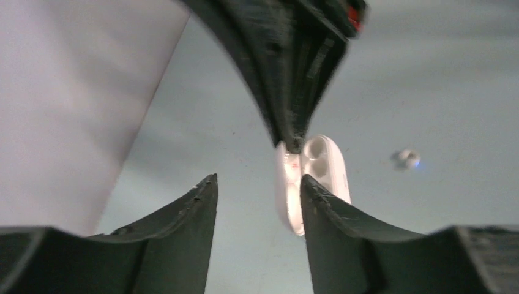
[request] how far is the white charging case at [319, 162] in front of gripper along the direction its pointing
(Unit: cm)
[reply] Around 2.3 cm forward.
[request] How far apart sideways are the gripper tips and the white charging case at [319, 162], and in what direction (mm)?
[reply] That's 40 mm right.
